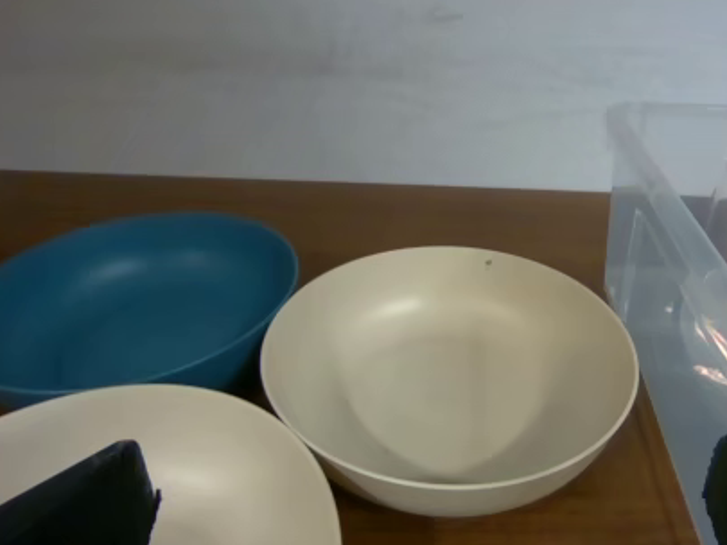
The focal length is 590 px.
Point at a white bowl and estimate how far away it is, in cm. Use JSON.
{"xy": [447, 361], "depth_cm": 37.2}
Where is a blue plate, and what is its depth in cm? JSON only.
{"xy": [137, 302], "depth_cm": 42.6}
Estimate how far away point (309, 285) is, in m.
0.35
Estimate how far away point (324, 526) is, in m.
0.21
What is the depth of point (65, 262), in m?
0.42
